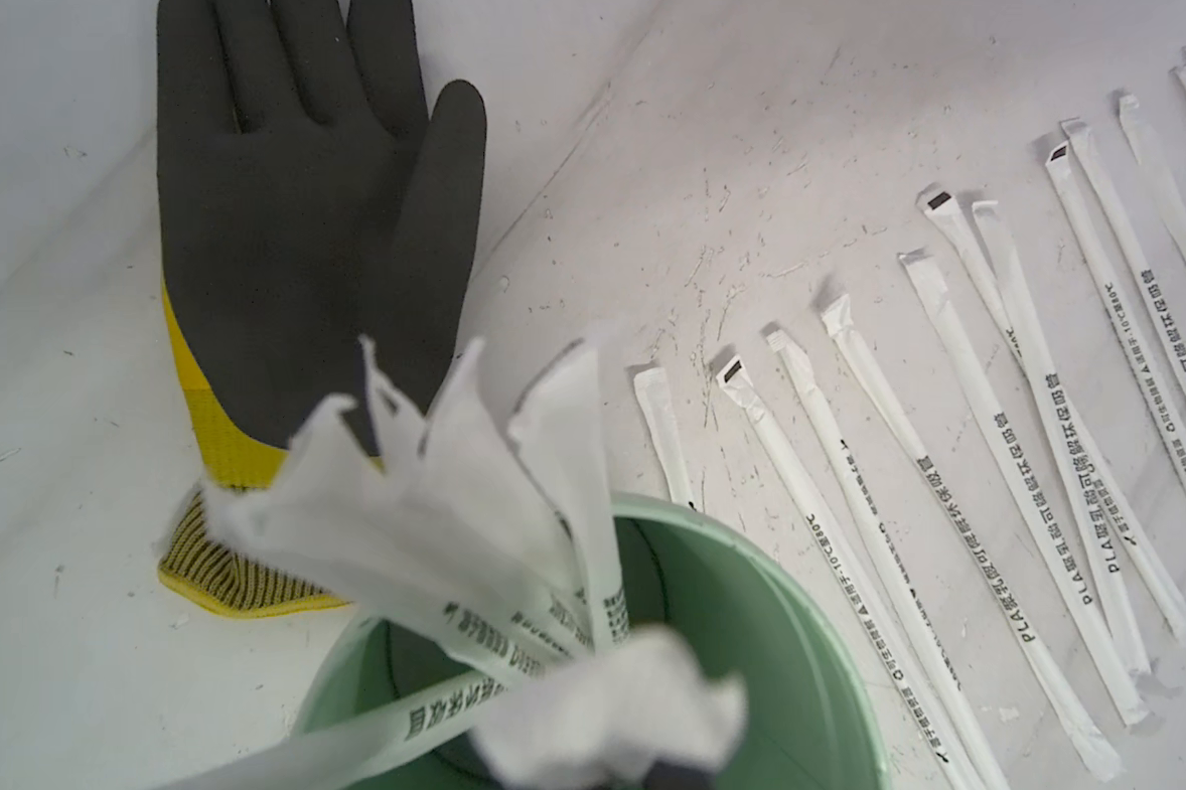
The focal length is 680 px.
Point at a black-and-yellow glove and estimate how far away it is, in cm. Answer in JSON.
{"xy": [319, 181], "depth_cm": 24.6}
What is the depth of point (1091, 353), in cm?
33.6
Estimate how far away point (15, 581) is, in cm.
22.7
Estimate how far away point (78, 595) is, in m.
0.230
